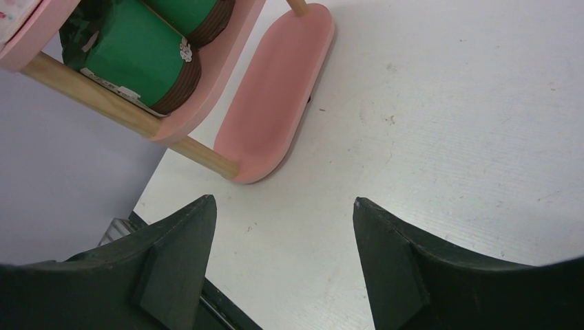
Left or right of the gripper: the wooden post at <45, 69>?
left
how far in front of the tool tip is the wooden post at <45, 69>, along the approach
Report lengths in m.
0.184
